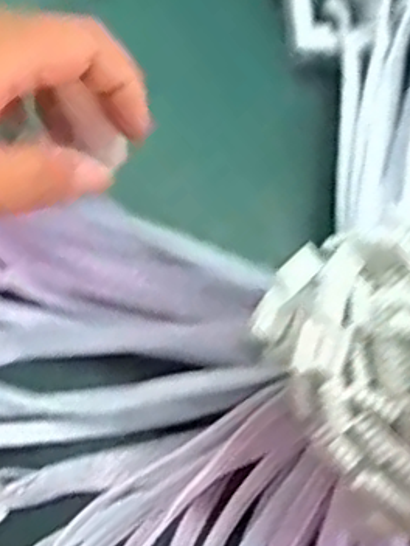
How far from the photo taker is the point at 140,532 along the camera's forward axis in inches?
12.07

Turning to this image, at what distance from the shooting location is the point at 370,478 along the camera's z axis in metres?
0.25

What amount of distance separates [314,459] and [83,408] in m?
0.08

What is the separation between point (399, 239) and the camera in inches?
9.75

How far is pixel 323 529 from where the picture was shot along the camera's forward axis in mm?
308

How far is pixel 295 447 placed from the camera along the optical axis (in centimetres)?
30.6

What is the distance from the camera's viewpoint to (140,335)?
0.31 metres

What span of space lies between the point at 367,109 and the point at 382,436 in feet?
0.48

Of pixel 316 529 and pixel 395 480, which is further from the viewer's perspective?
pixel 316 529

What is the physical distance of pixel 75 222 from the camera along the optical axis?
1.076 feet

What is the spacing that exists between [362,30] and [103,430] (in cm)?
19.2

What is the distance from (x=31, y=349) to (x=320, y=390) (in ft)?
0.39

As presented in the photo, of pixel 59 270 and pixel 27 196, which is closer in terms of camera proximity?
pixel 27 196

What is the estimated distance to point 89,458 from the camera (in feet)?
1.02

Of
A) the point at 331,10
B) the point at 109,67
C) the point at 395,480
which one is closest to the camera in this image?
the point at 395,480

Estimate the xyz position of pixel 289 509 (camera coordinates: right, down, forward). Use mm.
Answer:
(28, 80, 306)

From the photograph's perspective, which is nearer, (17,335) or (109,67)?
(109,67)

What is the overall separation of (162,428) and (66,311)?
55mm

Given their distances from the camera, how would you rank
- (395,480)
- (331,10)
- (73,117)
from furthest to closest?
1. (331,10)
2. (73,117)
3. (395,480)

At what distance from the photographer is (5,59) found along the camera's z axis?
255mm

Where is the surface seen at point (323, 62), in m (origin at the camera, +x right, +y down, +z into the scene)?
(0.049, -0.087, 0.368)

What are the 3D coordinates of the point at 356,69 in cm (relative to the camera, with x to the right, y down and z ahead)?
(6.0, -8.1, 35.6)
